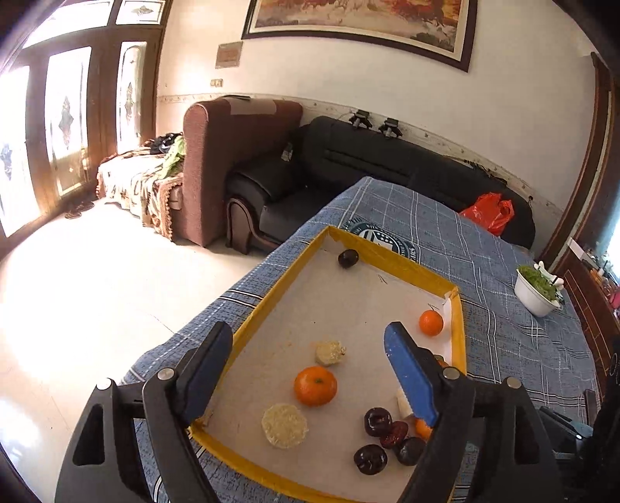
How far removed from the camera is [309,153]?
1.531m

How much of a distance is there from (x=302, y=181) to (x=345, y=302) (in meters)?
1.345

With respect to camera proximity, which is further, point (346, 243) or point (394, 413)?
point (346, 243)

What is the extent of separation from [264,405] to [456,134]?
1877mm

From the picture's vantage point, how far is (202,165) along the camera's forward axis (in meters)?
1.086

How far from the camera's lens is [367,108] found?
4.819ft

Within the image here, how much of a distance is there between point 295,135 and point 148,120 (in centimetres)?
218.0

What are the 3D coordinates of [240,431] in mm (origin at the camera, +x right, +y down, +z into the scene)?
(-57, 144, 155)

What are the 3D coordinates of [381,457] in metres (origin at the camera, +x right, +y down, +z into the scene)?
(0.060, 0.163, 0.139)

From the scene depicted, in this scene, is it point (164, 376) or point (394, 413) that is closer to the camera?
point (164, 376)

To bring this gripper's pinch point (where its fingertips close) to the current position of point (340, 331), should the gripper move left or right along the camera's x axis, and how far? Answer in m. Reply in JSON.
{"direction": "right", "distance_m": 0.037}

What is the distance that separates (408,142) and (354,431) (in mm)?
1732

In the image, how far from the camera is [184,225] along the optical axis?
4.605 feet

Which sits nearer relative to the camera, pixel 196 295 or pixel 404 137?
pixel 196 295

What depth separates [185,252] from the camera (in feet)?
4.670

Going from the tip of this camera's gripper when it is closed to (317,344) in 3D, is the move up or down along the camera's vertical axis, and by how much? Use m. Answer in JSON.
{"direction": "down", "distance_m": 0.050}

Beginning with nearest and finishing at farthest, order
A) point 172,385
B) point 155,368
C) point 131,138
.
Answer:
point 172,385 < point 155,368 < point 131,138

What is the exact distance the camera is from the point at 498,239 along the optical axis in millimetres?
606

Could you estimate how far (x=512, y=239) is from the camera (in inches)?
46.45

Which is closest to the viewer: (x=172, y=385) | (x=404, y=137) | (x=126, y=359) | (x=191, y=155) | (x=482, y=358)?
(x=172, y=385)

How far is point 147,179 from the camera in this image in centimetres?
133.5

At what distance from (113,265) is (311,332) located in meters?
1.588

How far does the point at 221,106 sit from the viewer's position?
96.4 centimetres

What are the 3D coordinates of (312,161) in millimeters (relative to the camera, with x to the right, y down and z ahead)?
(28, -679, 1528)

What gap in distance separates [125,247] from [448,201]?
87.93 inches

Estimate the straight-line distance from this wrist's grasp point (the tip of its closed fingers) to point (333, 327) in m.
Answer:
0.143

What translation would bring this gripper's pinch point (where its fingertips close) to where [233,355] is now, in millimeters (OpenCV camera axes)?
(-67, 50, 64)
